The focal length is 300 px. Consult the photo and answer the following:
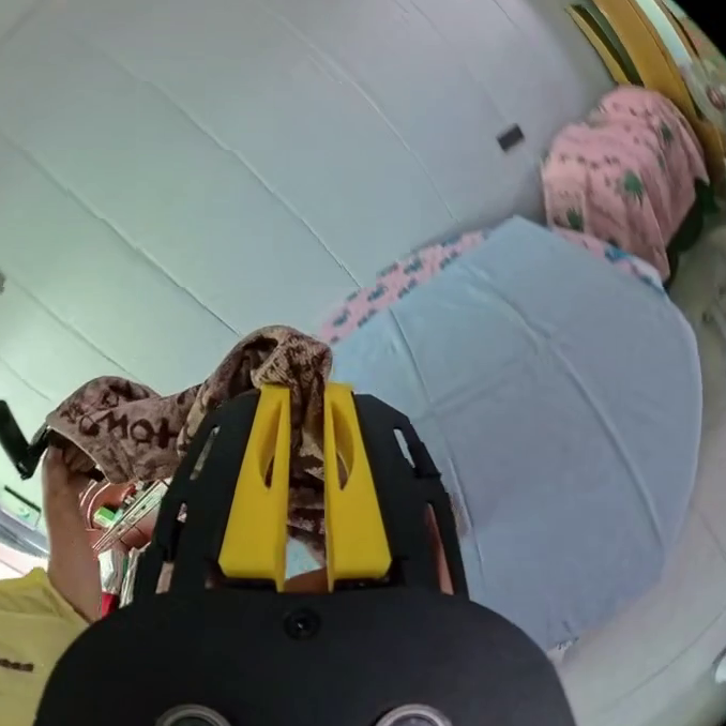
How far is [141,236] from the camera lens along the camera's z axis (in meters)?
1.046

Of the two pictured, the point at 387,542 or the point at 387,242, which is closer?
the point at 387,542

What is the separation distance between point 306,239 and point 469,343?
2.925 ft

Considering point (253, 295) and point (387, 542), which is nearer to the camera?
point (387, 542)

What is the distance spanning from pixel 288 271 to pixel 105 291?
0.939 m

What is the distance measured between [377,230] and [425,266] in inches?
12.25

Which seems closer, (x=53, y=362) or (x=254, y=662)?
(x=254, y=662)

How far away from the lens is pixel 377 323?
45.90 inches

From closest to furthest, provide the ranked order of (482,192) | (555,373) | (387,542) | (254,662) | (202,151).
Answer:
1. (254,662)
2. (387,542)
3. (555,373)
4. (202,151)
5. (482,192)

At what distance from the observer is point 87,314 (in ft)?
3.637

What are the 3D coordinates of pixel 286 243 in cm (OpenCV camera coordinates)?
(-33.1, -55.2, 128.4)

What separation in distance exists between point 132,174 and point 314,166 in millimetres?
795

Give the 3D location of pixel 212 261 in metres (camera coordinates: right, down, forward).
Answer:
(-0.671, -0.485, 1.221)

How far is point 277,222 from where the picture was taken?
4.013 feet

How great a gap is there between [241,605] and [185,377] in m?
1.710

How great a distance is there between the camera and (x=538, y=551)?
38.9 cm

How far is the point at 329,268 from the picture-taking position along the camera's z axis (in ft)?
4.592

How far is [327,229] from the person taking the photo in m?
1.302

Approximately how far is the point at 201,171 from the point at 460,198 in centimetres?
118.9

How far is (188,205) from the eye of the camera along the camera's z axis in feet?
3.470

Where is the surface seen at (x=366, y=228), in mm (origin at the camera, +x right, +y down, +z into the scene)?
(34, -627, 1342)

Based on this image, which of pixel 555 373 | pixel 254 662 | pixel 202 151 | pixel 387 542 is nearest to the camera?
pixel 254 662

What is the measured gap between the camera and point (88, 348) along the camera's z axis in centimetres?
118.9
